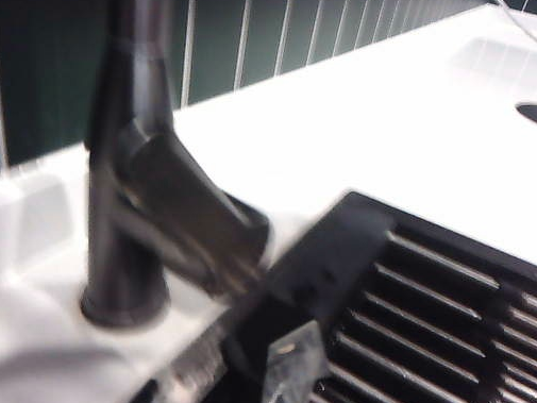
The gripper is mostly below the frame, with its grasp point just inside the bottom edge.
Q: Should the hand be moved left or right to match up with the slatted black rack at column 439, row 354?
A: right
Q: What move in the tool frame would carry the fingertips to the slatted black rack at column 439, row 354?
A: 5.9 inches right, 8.1 inches down, 8.4 inches forward
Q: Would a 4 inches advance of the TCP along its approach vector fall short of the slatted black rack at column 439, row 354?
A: Yes
